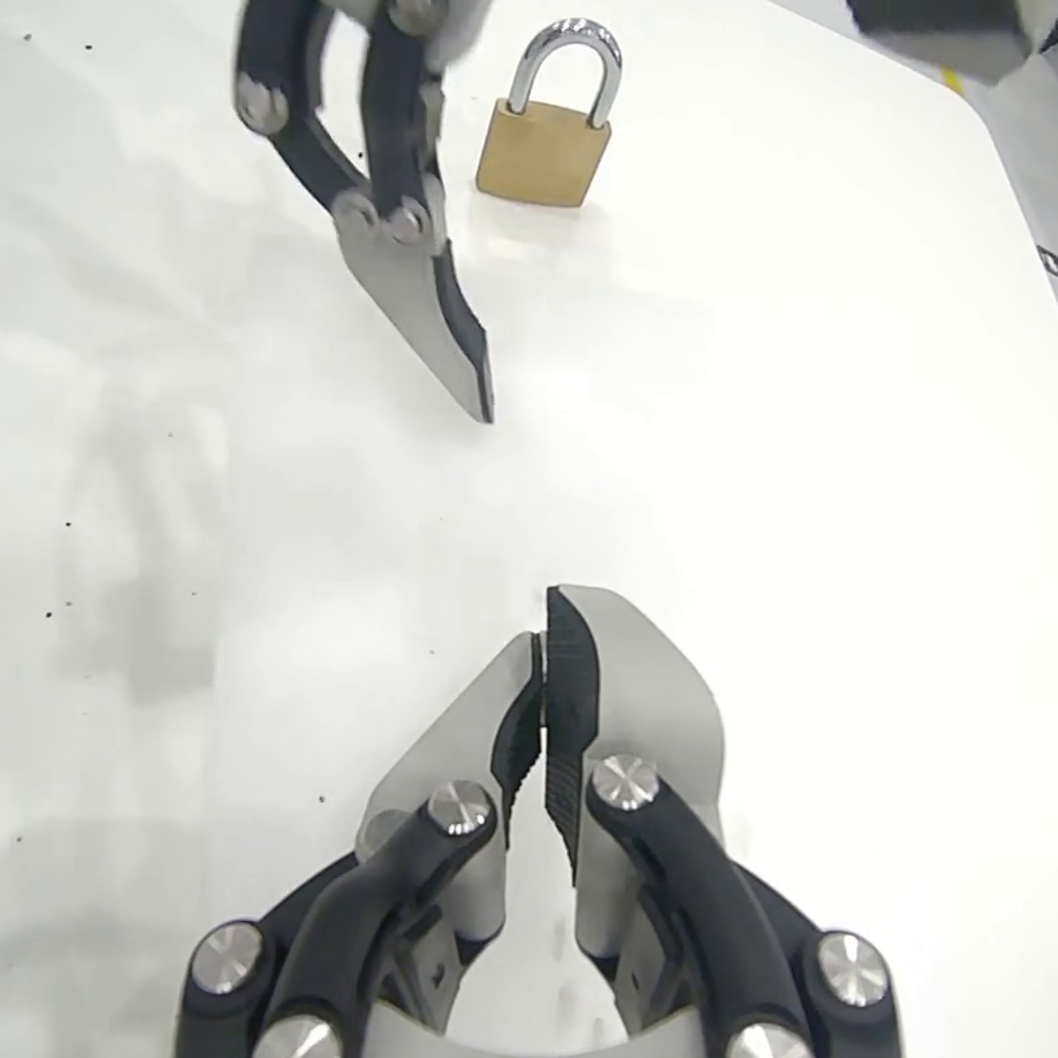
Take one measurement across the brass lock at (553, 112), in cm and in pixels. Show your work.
Real span ≈ 4.1 cm
Opposite edges: (502, 98), (609, 127)
Span in the image = √((609 − 502)² + (127 − 98)²) = 111 px
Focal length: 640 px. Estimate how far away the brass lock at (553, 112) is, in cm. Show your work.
Distance = focal length × real span ÷ span in the image = 640 × 4.1 ÷ 111 = 23.6 cm
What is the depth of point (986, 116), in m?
2.132
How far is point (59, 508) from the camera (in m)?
0.171
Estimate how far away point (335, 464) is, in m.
0.198
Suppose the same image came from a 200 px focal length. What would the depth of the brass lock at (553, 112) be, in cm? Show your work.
Distance = focal length × real span ÷ span in the image = 200 × 4.1 ÷ 111 = 7.4 cm
